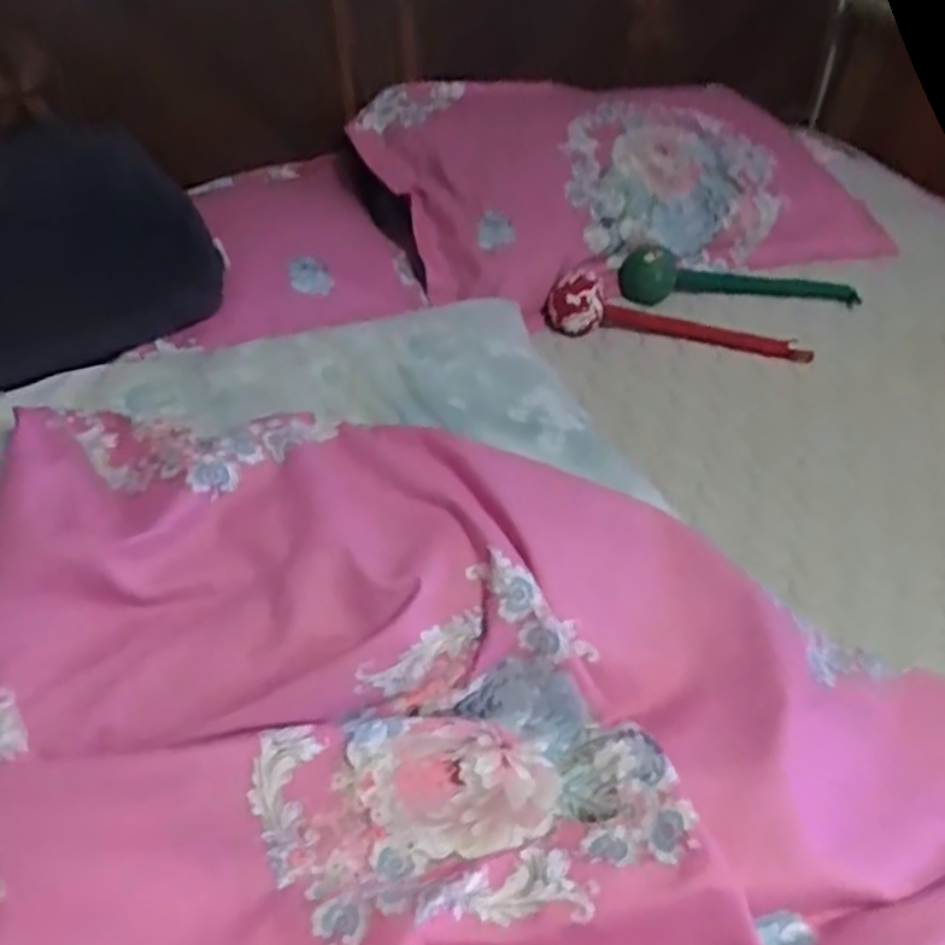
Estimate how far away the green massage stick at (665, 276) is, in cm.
116.0
